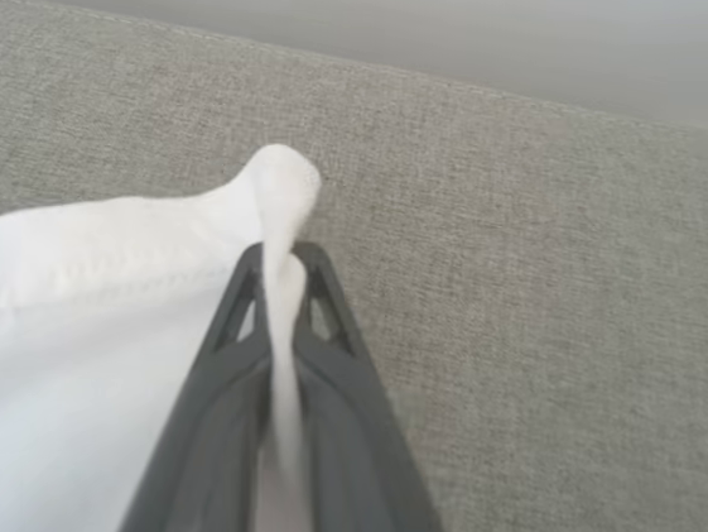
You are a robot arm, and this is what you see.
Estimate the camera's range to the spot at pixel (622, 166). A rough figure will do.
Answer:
20 cm
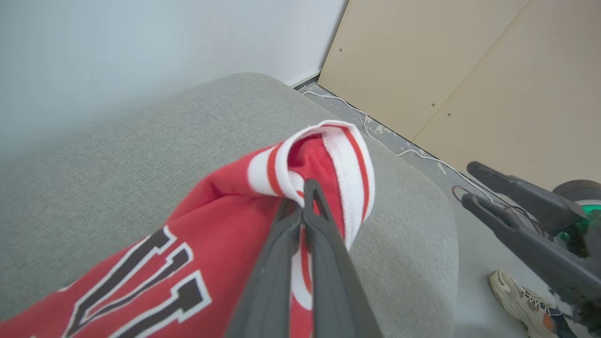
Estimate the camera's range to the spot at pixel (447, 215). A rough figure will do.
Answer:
38 cm
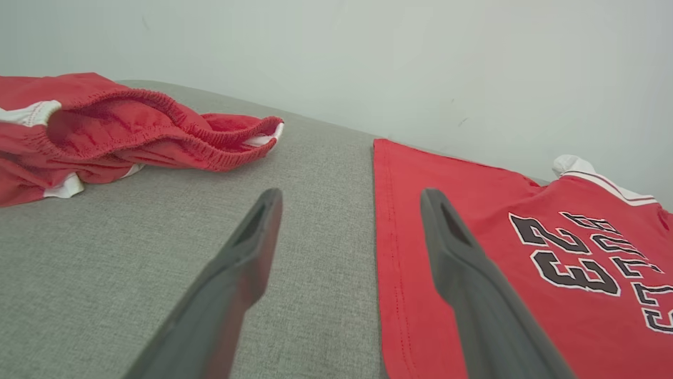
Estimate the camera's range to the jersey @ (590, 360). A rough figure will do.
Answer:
22 cm
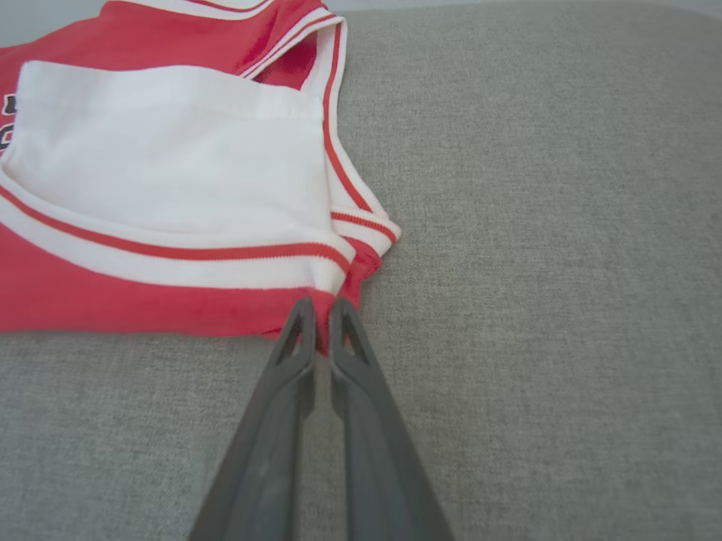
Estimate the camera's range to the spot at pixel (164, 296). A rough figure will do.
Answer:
12 cm
